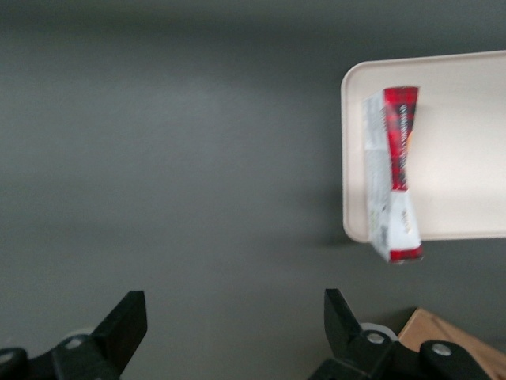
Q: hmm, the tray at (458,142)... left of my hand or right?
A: right
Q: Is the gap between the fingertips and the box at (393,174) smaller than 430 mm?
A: yes
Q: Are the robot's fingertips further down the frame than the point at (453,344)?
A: no
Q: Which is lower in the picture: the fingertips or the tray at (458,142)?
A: the fingertips
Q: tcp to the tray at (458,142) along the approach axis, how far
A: approx. 0.298 m
